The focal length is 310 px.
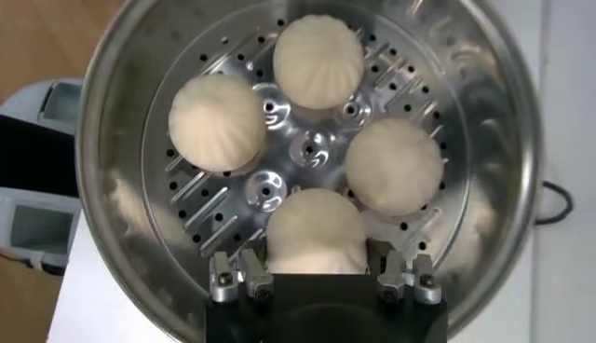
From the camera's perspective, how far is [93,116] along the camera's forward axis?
199 mm

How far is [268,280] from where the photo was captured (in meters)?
0.147

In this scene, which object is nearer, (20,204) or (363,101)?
(363,101)

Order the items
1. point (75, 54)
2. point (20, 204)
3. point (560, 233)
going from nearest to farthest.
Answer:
point (560, 233) → point (20, 204) → point (75, 54)

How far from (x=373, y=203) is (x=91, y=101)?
8.28 inches

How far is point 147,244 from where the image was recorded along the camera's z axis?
0.227 meters

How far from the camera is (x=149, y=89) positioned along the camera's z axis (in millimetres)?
242

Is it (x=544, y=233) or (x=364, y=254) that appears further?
(x=544, y=233)

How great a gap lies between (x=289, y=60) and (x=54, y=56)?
4.595 ft

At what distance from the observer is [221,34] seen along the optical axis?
0.265 metres

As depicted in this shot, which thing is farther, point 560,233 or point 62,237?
point 62,237

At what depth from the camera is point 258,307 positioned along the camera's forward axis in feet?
0.454

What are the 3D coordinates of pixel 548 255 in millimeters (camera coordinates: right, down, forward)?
(319, 107, 389)

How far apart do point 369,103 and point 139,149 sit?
19.5 cm

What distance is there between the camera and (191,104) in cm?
21.3

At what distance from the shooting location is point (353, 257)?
0.213m

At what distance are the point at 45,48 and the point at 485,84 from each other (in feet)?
5.097

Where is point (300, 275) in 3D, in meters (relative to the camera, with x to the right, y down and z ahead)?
(-0.001, 0.055, 0.163)

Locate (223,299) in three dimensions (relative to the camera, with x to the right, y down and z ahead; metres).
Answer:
(-0.036, 0.059, 0.141)

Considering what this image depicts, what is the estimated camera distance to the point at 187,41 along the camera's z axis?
0.253 m

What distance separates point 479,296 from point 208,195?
0.726 feet

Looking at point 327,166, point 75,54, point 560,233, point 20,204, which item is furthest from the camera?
point 75,54

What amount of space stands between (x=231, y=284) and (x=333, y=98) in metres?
0.163
